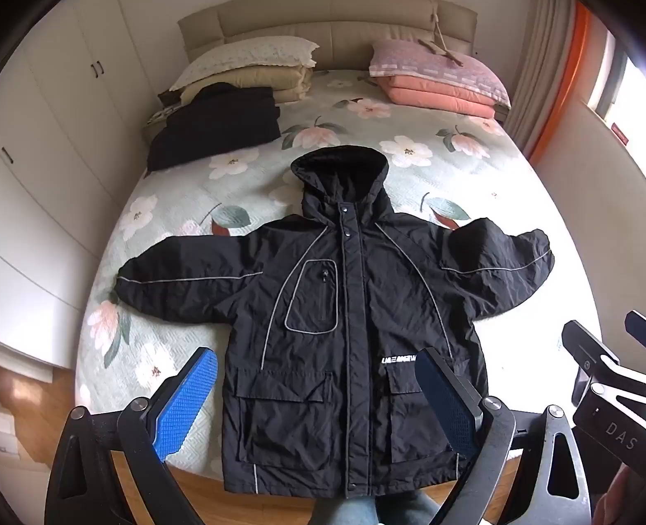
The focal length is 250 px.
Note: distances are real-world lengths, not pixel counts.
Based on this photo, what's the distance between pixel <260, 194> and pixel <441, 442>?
77.5 cm
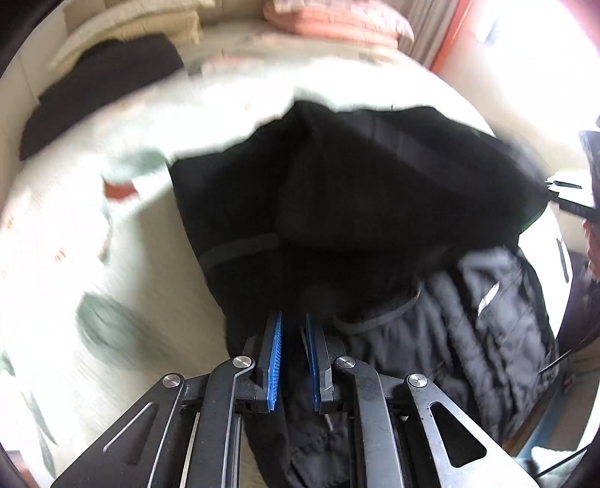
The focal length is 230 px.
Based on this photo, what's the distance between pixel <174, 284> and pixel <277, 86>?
44.3 cm
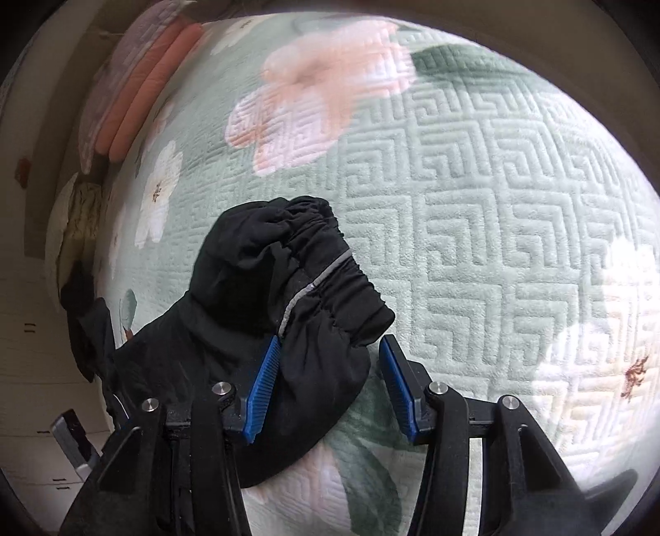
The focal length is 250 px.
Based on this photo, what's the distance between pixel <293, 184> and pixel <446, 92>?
13.0 cm
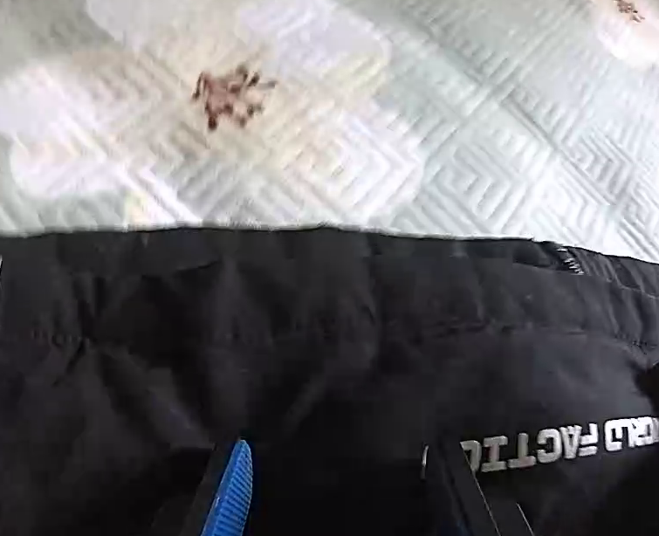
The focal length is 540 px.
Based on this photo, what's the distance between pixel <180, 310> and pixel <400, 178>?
12.5 cm
